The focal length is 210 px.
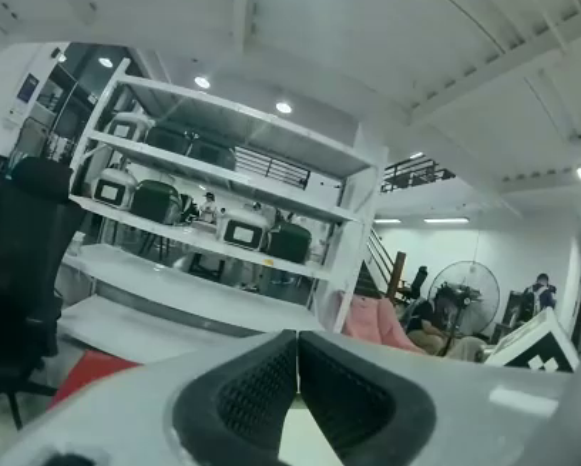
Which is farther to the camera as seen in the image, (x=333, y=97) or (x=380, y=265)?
(x=380, y=265)

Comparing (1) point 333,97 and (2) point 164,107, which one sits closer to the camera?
(2) point 164,107

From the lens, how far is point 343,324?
1.616 metres

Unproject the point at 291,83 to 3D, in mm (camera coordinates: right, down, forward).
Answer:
(0, -1477, 1857)

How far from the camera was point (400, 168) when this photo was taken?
5.645 meters

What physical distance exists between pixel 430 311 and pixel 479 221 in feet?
10.014

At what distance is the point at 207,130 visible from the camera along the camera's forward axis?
170.3 cm

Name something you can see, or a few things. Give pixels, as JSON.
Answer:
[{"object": "book", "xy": [97, 372]}]

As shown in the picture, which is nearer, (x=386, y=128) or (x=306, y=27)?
(x=306, y=27)

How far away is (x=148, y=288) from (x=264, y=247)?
79.3 centimetres

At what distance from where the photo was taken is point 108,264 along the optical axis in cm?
123.8

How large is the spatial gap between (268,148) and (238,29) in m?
1.101

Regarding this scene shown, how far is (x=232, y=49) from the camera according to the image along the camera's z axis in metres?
1.656

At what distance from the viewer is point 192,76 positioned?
5.471 m

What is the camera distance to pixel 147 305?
1683 mm

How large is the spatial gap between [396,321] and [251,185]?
1.753m

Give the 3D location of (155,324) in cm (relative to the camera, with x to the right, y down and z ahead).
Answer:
(-113.5, 77.5, 158.4)

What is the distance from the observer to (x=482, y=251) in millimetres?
3625
